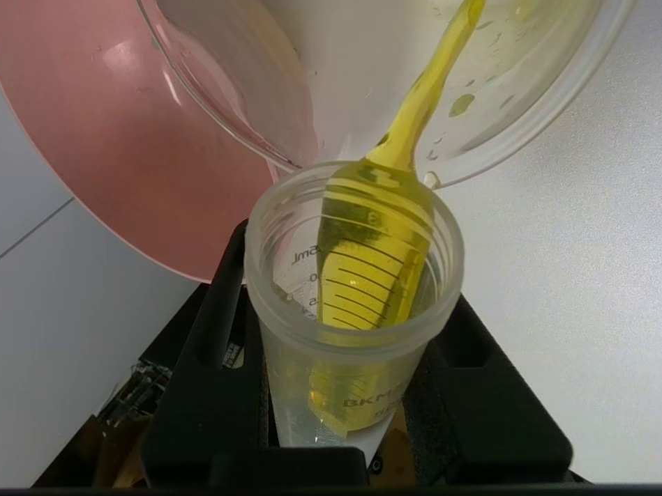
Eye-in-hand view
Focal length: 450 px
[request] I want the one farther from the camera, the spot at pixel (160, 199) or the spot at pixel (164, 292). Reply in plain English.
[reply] The spot at pixel (164, 292) sits farther back.
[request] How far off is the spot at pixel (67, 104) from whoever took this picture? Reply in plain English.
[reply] Roughly 21.0 cm from the viewpoint.
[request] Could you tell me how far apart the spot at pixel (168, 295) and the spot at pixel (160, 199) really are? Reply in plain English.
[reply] Best guess: 44.6 cm.
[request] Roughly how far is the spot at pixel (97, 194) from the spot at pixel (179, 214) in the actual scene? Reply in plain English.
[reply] roughly 4.4 cm
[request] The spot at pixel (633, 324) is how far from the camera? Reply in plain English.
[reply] Approximately 22.6 cm.
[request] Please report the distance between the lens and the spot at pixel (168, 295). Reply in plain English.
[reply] I'd say 64.9 cm.
